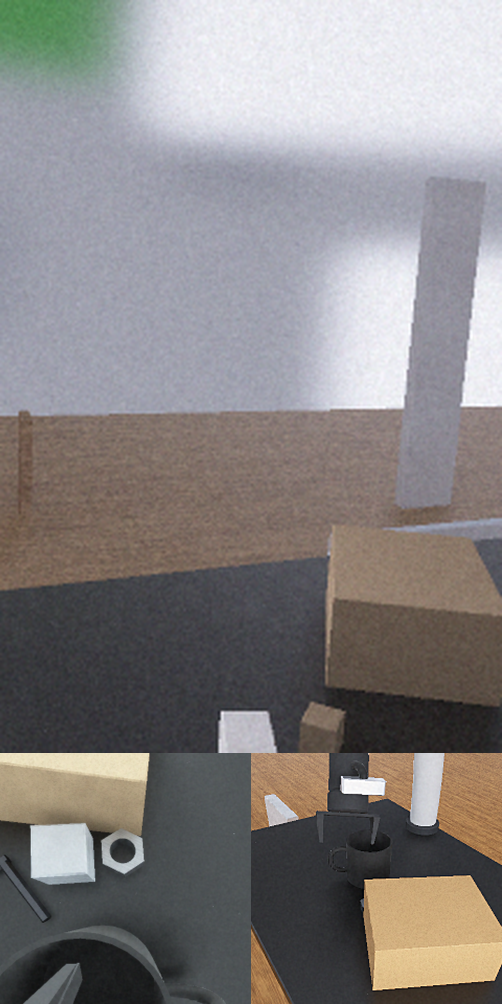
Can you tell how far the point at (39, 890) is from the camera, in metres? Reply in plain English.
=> The distance from the camera to the point at (39, 890) comes out to 0.204 m.
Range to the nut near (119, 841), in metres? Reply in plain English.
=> In this image, the depth of the nut near (119, 841) is roughly 0.197 m.
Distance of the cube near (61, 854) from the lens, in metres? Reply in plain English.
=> The cube near (61, 854) is at a depth of 0.170 m.
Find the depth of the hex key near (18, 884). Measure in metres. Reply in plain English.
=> The distance from the camera to the hex key near (18, 884) is 0.198 m.
